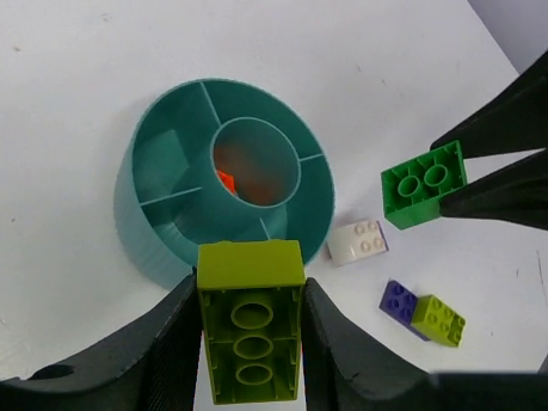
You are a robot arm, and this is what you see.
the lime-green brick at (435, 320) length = 52 mm.
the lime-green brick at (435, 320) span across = 36 mm.
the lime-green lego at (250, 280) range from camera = 133 mm.
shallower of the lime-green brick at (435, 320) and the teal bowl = The teal bowl.
